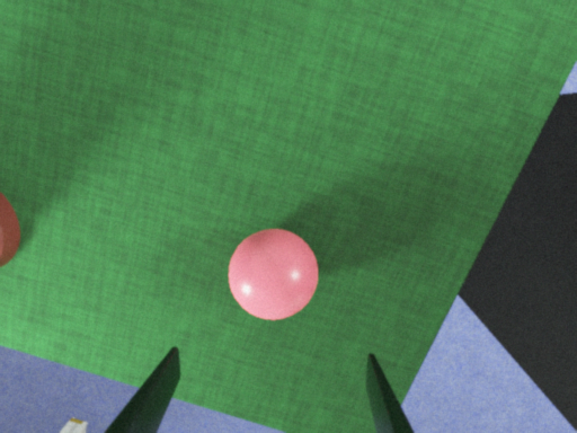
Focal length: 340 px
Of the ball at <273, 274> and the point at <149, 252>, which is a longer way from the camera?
The point at <149, 252>
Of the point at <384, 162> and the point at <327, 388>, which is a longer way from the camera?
The point at <327, 388>
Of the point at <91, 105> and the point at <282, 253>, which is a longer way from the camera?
The point at <91, 105>
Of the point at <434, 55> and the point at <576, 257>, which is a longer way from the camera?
The point at <576, 257>
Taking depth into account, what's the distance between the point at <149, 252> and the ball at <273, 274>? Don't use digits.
Thirteen centimetres
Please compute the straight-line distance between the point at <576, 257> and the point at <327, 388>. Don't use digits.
Fifty-five centimetres
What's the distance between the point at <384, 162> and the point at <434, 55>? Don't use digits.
Eight centimetres
